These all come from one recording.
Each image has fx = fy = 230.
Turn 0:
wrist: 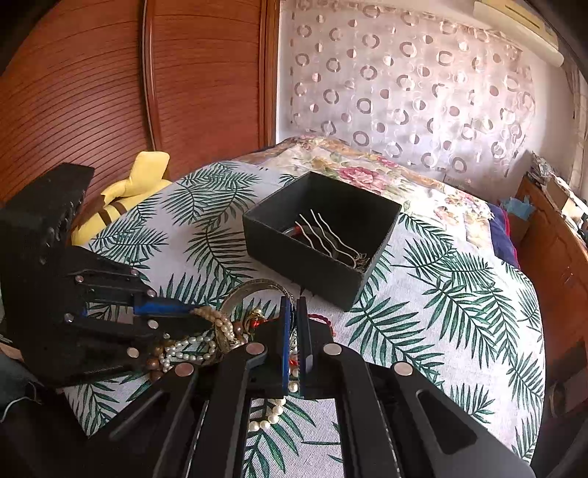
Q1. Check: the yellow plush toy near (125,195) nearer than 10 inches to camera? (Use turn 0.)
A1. no

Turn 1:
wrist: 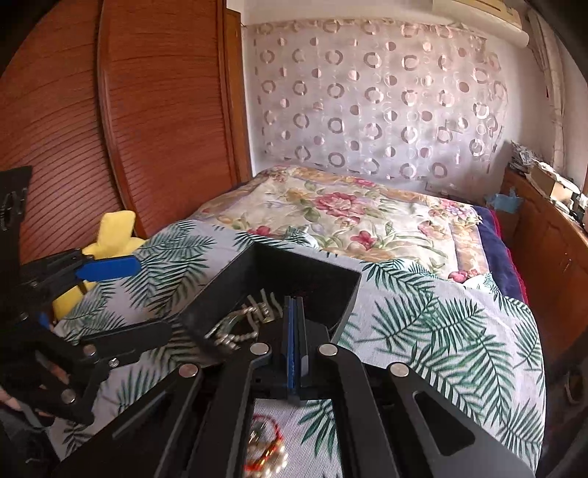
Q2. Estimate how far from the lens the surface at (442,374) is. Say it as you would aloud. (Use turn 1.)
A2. six inches

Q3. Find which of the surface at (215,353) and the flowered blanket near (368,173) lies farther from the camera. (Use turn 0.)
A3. the flowered blanket near (368,173)

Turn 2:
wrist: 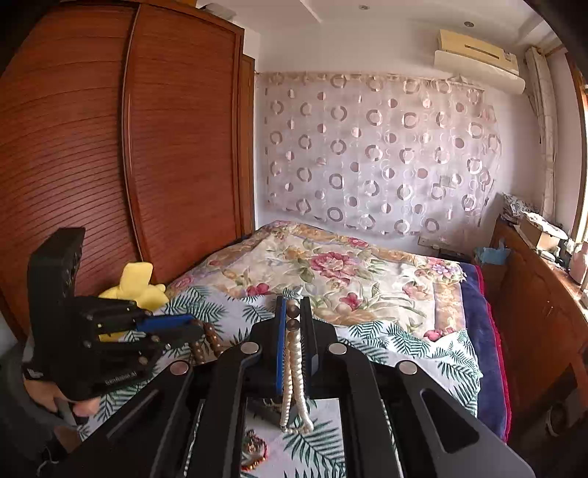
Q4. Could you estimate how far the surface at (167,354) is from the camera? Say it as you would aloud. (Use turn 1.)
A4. eight inches

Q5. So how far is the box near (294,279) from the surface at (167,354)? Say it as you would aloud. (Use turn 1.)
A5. seven inches

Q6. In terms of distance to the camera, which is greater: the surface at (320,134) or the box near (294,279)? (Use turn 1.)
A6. the surface at (320,134)

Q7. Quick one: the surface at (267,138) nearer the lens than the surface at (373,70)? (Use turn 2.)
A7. no

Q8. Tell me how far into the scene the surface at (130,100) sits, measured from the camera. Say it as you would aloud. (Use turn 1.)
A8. twenty-two inches

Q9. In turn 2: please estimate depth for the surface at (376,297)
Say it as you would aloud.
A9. thirty-seven inches

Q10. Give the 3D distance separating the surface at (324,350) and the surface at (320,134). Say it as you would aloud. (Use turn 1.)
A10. eighty-two inches

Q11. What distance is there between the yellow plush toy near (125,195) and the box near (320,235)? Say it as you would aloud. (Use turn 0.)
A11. twenty-three inches

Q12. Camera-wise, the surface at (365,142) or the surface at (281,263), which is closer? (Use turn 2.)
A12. the surface at (281,263)

